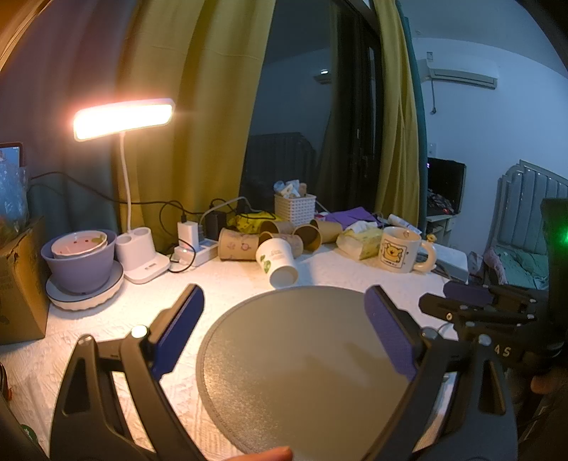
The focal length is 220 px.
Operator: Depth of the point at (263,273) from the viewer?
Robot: The z-distance from the camera to the point at (263,273) is 17.2 in.
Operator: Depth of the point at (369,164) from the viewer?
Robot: The z-distance from the camera to the point at (369,164) is 45.8 in.
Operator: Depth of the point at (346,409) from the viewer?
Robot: The z-distance from the camera to the point at (346,409) is 6.1 in.
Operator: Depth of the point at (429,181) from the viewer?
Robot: The z-distance from the camera to the point at (429,181) is 63.2 in.
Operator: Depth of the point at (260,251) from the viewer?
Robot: The z-distance from the camera to the point at (260,251) is 16.6 in.
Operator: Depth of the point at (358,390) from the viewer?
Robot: The z-distance from the camera to the point at (358,390) is 6.9 in.
